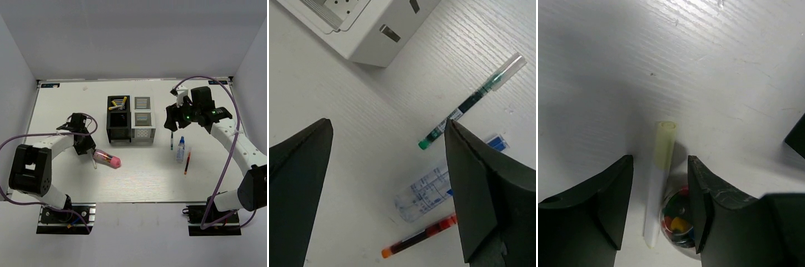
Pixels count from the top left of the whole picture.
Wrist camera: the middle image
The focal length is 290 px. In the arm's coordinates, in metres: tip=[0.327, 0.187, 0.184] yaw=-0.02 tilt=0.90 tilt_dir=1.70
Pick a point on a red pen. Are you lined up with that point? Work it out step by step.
Red pen: pixel (421, 239)
Going straight down, the gripper lands at: (422, 109)
Gap right in the picture ≈ 0.001 m
Gap up in the picture ≈ -0.143 m
Picture right, in the arm's axes = (cos(yaw), sin(yaw)) = (cos(-0.02), sin(-0.02)) = (1.000, -0.020)
Picture up, in the arm's axes = (-sin(yaw), cos(yaw)) = (0.020, 1.000)
Move = gap right × picture right + gap up × picture up = 0.001 × (1.000, -0.020) + (-0.143) × (0.020, 1.000) = (-0.002, -0.143) m
Goal = tip + move = (0.327, 0.187) + (-0.002, -0.143) = (0.325, 0.044) m
Distance to move = √((-0.002)² + (-0.143)²) = 0.143 m
Lined up (within 0.02 m)? 0.143 ≥ 0.02, so no
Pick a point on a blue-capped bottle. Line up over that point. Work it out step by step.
Blue-capped bottle: pixel (423, 191)
Going straight down, the gripper lands at: (422, 109)
Gap right in the picture ≈ 0.005 m
Gap up in the picture ≈ -0.083 m
Picture right, in the arm's axes = (cos(yaw), sin(yaw)) = (cos(-0.02), sin(-0.02)) = (1.000, -0.020)
Picture up, in the arm's axes = (-sin(yaw), cos(yaw)) = (0.020, 1.000)
Move = gap right × picture right + gap up × picture up = 0.005 × (1.000, -0.020) + (-0.083) × (0.020, 1.000) = (0.003, -0.083) m
Goal = tip + move = (0.327, 0.187) + (0.003, -0.083) = (0.330, 0.104) m
Distance to move = √(0.003² + (-0.083)²) = 0.083 m
Lined up before moving (within 0.02 m)? 0.083 ≥ 0.02, so no
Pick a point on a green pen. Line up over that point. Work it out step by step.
Green pen: pixel (473, 100)
Going straight down, the gripper lands at: (422, 109)
Gap right in the picture ≈ 0.054 m
Gap up in the picture ≈ 0.011 m
Picture right, in the arm's axes = (cos(yaw), sin(yaw)) = (cos(-0.02), sin(-0.02)) = (1.000, -0.020)
Picture up, in the arm's axes = (-sin(yaw), cos(yaw)) = (0.020, 1.000)
Move = gap right × picture right + gap up × picture up = 0.054 × (1.000, -0.020) + 0.011 × (0.020, 1.000) = (0.054, 0.010) m
Goal = tip + move = (0.327, 0.187) + (0.054, 0.010) = (0.381, 0.197) m
Distance to move = √(0.054² + 0.010²) = 0.055 m
Lined up before moving (within 0.02 m)? 0.055 ≥ 0.02, so no
